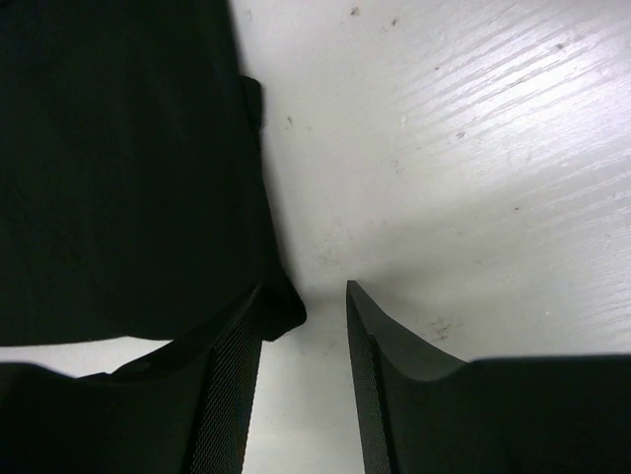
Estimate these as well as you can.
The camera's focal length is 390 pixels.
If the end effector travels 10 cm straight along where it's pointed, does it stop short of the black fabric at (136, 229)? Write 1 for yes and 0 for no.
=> 0
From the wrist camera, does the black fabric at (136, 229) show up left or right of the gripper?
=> left
